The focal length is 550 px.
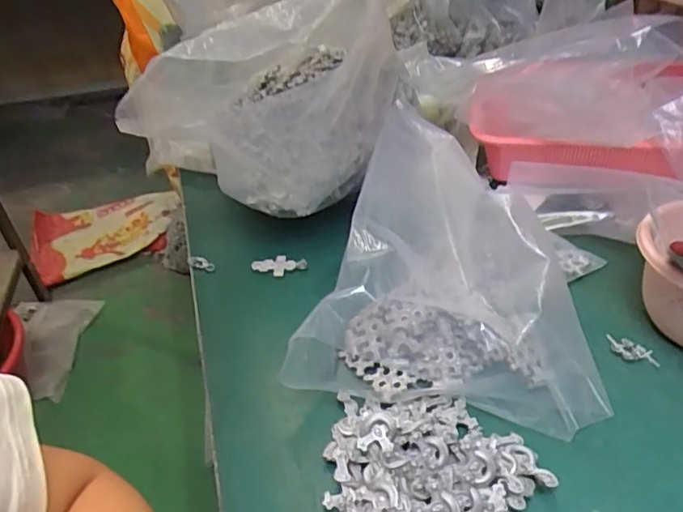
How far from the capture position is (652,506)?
1.229 ft

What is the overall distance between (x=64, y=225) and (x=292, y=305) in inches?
74.71

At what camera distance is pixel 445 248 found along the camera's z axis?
1.764 feet

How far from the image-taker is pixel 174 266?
1.756 meters

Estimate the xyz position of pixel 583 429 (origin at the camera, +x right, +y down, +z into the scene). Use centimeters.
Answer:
(18.4, 13.2, 42.1)

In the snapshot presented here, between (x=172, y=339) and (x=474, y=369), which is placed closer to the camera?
(x=474, y=369)

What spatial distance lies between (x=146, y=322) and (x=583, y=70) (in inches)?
55.33

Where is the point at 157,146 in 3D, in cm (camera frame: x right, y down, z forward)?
(-26.1, -15.6, 78.5)

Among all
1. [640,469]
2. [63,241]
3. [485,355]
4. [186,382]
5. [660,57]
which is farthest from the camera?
[63,241]

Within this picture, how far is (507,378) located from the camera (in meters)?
0.453

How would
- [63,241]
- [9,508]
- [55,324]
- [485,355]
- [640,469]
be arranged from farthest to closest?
[63,241] → [55,324] → [485,355] → [640,469] → [9,508]

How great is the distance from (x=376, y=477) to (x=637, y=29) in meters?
0.504

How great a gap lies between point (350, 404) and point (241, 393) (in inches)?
3.99

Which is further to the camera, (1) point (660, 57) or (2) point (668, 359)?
(1) point (660, 57)

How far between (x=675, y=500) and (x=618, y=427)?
0.060 metres

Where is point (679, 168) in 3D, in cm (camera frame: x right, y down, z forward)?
(36.4, -9.5, 59.6)

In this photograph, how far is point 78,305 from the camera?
5.780 ft

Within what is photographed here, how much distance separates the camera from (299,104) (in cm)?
61.4

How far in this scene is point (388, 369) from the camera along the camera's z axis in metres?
0.468

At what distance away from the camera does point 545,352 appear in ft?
1.514

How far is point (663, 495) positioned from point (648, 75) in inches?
18.32

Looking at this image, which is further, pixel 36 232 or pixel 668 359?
pixel 36 232

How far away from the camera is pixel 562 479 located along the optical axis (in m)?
0.389
